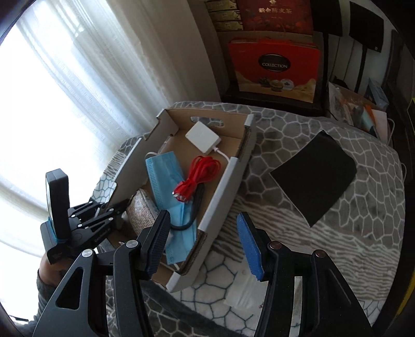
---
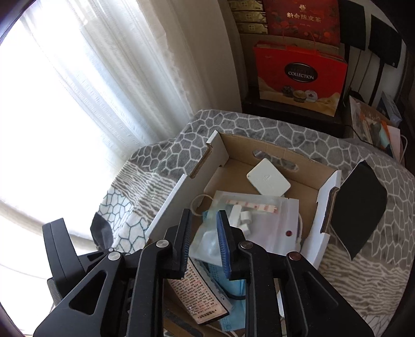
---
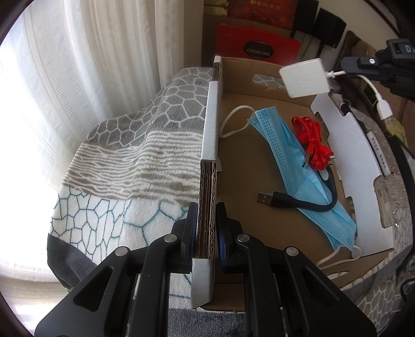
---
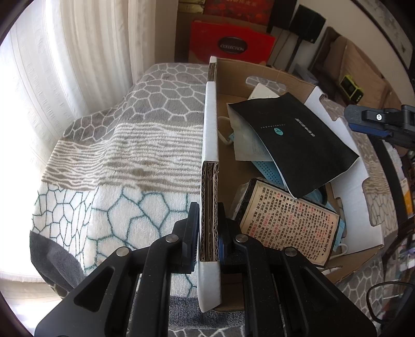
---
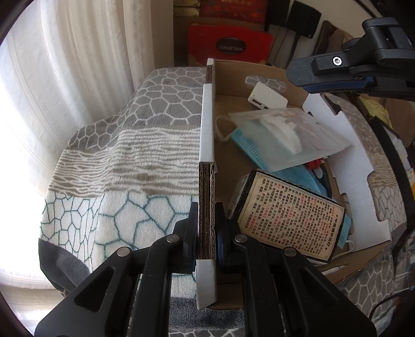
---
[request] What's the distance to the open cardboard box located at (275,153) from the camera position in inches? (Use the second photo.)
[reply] Seen from the camera, the open cardboard box located at (275,153) lies at a depth of 7.6 inches.
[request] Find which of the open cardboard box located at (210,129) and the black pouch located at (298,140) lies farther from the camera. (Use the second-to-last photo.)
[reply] Of the two, the open cardboard box located at (210,129) and the black pouch located at (298,140), the farther is the black pouch.
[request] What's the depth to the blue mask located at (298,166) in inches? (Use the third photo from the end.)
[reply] The blue mask located at (298,166) is at a depth of 5.6 inches.
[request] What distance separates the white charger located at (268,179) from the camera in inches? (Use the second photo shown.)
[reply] The distance between the lens and the white charger located at (268,179) is 8.0 inches.
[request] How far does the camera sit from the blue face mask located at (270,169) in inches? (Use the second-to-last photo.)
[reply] The blue face mask located at (270,169) sits 5.3 inches from the camera.
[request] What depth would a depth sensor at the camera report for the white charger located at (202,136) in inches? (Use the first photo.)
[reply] The photo places the white charger located at (202,136) at a depth of 10.7 inches.
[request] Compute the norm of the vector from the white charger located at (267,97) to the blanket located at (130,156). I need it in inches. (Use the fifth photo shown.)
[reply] The white charger located at (267,97) and the blanket located at (130,156) are 7.7 inches apart.
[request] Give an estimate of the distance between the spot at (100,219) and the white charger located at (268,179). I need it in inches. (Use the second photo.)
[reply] The spot at (100,219) and the white charger located at (268,179) sit about 17.4 inches from each other.
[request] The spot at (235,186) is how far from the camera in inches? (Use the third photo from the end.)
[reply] The camera depth at the spot at (235,186) is 5.9 inches.
